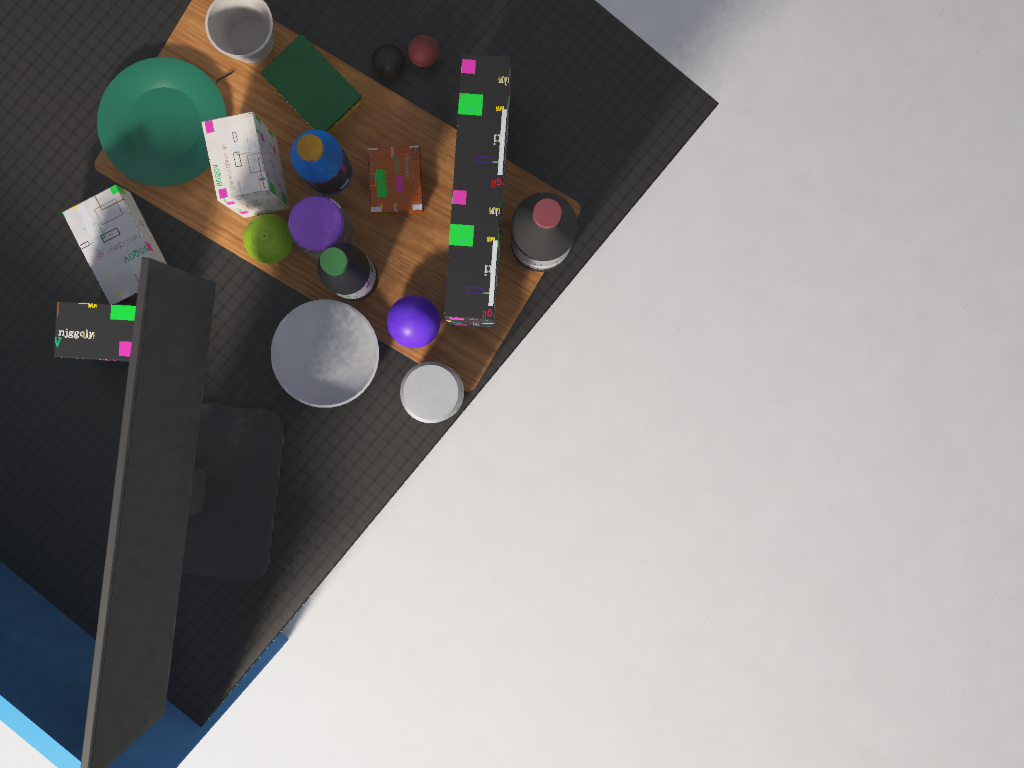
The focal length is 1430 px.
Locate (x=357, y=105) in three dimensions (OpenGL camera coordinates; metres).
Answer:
(-0.196, 0.354, -1.815)

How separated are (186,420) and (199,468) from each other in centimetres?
19.0

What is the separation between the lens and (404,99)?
182.3 centimetres

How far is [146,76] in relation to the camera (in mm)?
1811

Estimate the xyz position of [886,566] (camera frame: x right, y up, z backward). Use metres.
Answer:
(0.659, -0.321, -2.515)

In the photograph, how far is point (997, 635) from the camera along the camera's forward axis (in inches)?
99.01

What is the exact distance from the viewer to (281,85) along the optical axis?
1.79 m

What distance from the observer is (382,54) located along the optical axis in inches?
70.20

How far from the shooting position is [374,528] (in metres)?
2.51

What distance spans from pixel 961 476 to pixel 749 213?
0.59 metres

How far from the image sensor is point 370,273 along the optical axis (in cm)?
171.3

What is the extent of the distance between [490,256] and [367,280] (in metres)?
0.18

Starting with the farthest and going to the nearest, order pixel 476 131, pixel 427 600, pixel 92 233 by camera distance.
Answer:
pixel 427 600
pixel 92 233
pixel 476 131

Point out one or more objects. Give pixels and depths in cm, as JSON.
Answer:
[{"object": "box", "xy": [395, 180], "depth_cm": 179.3}]

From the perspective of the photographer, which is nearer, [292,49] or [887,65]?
[292,49]

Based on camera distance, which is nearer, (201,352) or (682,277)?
(201,352)

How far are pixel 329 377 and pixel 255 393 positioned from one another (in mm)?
97

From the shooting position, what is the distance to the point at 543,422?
2513 mm
